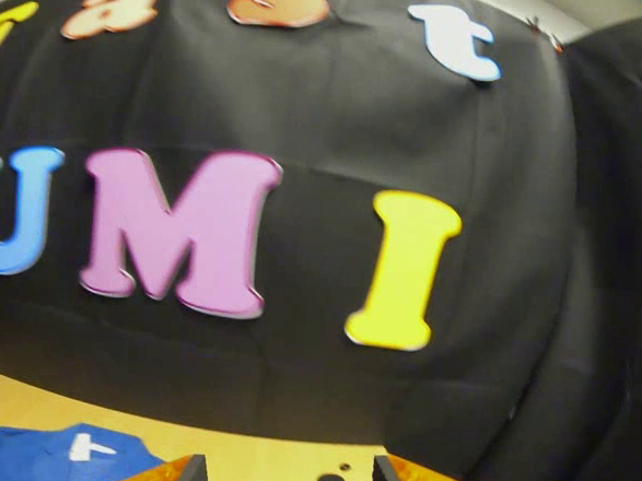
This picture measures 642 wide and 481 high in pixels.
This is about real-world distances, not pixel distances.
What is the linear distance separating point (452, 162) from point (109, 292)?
0.71m

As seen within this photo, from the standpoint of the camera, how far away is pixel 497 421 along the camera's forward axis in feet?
2.17

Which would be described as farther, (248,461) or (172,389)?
(172,389)

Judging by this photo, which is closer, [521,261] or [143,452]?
[143,452]

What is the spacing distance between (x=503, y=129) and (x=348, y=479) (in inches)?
34.23

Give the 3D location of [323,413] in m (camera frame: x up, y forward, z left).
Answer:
(-0.397, 0.634, -0.011)

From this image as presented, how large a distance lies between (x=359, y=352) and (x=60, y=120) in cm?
80.8

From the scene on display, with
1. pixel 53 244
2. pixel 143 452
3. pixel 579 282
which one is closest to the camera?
pixel 143 452

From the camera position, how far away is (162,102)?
1.856 feet

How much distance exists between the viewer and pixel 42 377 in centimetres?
58.2

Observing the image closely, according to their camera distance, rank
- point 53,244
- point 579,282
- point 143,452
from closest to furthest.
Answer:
point 143,452
point 53,244
point 579,282

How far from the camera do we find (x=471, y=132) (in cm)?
64.5

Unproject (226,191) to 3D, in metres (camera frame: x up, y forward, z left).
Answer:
(0.098, 0.579, 0.157)

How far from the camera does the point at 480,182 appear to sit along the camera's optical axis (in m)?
0.65

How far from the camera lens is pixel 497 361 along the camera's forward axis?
654 mm

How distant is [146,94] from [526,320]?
0.93 meters

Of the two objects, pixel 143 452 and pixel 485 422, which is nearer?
pixel 143 452

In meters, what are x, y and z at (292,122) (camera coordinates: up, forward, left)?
(0.241, 0.596, 0.045)

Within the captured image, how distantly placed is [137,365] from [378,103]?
75.4cm

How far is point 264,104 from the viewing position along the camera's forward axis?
0.59 metres

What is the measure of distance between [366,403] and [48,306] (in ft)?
2.36

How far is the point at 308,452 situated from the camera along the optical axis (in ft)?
1.97

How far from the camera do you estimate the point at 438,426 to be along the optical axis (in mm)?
653
